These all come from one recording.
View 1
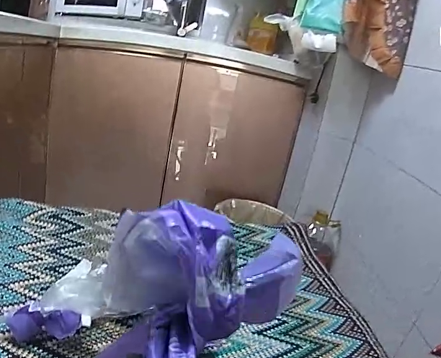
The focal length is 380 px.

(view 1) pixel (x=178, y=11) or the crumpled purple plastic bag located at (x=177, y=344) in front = crumpled purple plastic bag located at (x=177, y=344)
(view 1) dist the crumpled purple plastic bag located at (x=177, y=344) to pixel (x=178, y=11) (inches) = 69.2
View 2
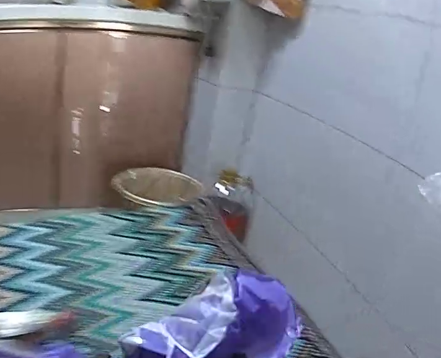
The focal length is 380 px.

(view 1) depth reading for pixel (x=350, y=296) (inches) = 44.5
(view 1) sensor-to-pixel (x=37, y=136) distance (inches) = 46.6
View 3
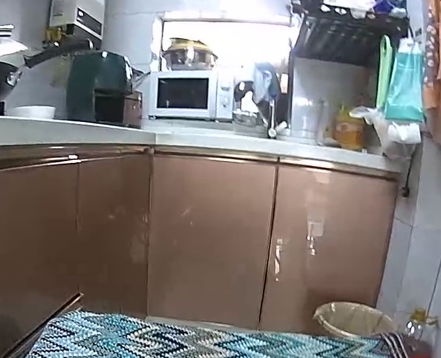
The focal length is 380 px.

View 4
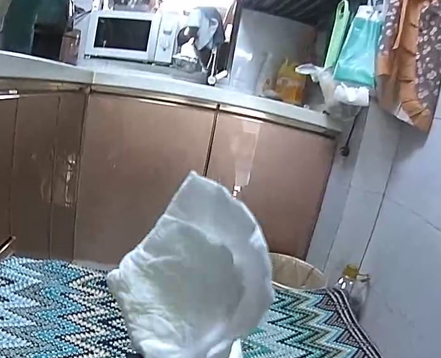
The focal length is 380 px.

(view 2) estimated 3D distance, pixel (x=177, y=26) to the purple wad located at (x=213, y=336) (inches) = 49.2
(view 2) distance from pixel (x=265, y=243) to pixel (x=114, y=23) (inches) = 33.5
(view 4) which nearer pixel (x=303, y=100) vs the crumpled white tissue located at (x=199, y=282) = crumpled white tissue located at (x=199, y=282)
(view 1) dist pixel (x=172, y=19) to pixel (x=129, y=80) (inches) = 22.4
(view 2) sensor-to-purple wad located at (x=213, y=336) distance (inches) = 3.8
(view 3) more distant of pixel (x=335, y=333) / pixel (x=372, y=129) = pixel (x=372, y=129)
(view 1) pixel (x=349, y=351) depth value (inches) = 15.6
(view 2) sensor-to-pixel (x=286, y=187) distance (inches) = 42.7
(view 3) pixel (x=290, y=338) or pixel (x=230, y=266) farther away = pixel (x=230, y=266)
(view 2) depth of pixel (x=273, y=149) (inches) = 45.2
